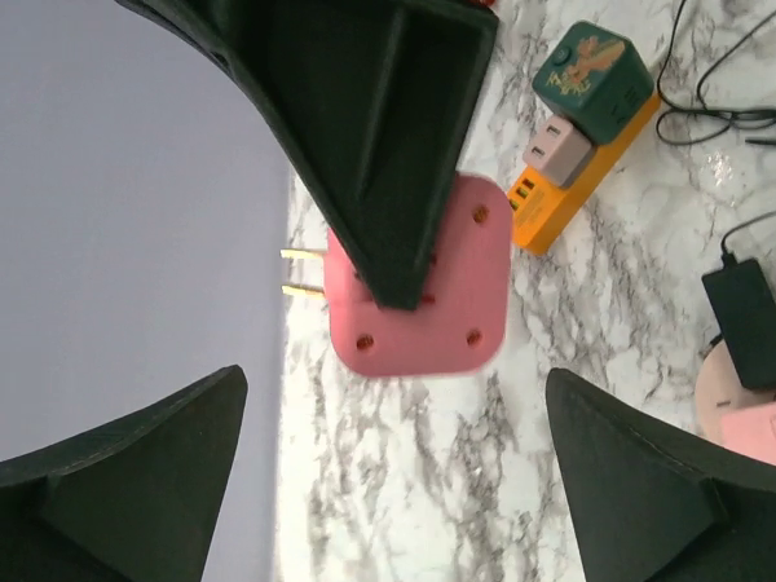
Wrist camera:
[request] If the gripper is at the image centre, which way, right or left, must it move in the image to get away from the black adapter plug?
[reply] Left.
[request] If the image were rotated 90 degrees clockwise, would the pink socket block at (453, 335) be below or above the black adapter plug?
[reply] Above.
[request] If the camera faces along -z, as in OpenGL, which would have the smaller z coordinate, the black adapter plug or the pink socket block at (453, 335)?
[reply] The black adapter plug.
